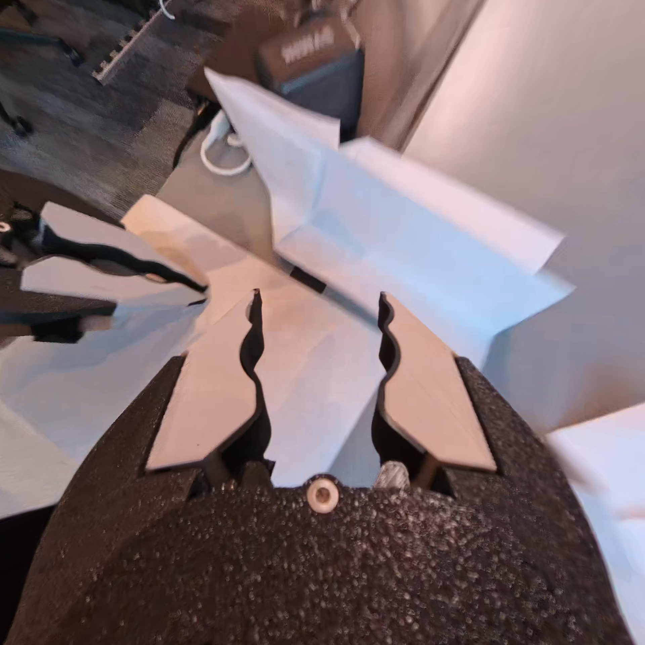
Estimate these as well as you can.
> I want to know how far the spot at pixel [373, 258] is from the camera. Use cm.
22.6 centimetres
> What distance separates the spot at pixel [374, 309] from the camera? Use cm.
21.8 centimetres
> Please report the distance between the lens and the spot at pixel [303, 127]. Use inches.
7.2 inches
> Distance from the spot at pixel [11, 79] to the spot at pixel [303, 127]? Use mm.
1955 millimetres
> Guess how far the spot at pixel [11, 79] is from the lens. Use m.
1.203 metres
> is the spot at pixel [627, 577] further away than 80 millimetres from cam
yes
